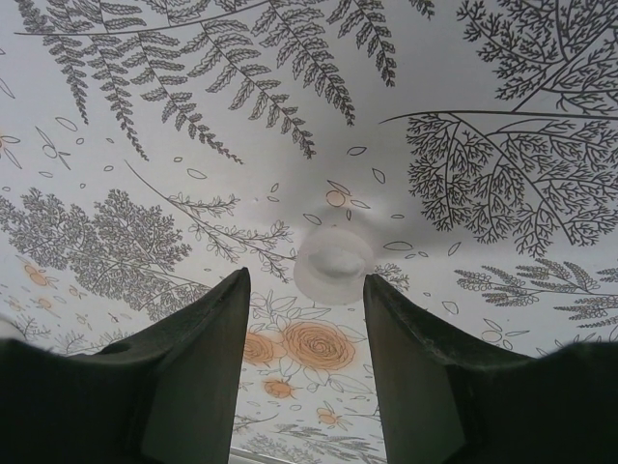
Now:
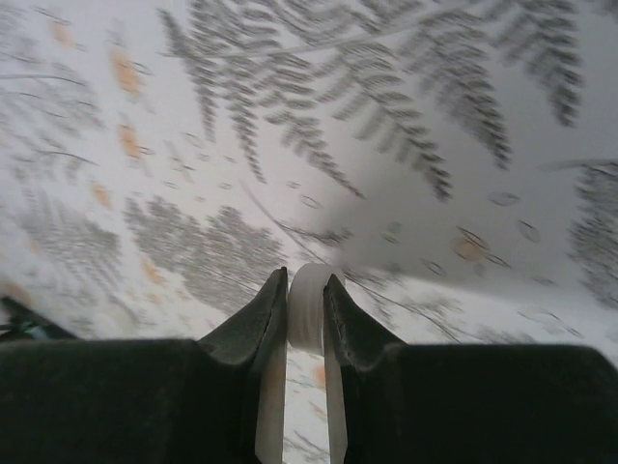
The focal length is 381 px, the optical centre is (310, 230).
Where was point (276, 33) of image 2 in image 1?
[138, 10]
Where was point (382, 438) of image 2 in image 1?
on the gripper
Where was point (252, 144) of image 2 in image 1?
[130, 122]
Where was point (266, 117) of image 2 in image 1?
[140, 94]
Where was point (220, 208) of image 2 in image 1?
[105, 192]
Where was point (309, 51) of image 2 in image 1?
[172, 28]
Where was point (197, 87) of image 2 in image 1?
[62, 67]
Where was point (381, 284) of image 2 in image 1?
[270, 242]
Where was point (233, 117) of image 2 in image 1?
[106, 96]
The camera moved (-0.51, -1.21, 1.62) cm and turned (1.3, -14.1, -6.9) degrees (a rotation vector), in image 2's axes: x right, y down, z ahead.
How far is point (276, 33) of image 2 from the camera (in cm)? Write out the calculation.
In image 1: (138, 10)
Lens distortion: small
With the camera's turn undone = (138, 10) rotated by (-1.3, 14.1, 6.9) degrees = (267, 23)
Parallax in y = 23 − 33 = -10 px
Pixels from centre = 23 − 230 = -207 px
Depth = (focal length × move down − pixels from centre × move ahead) ÷ parallax = (381 × (-1.21) − (-207) × 1.62) ÷ (-10) = (-461.01 − (-335.34)) ÷ (-10) = -125.67 ÷ (-10) = 12.6 cm
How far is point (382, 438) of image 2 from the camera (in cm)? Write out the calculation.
In image 1: it moves with the camera, so can't triangulate
Depth ≈ 4.3 cm
